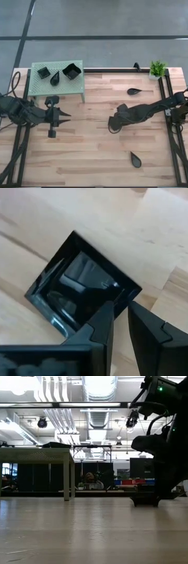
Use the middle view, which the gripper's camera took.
### Work out how far the square black mini plate at pixel <79, 287> is from the camera's viewpoint. (in millimeters) Return JSON.
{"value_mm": 134}

### Should the hand be moved left or right to match up with the square black mini plate at pixel <79, 287>? Return JSON.
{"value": "left"}

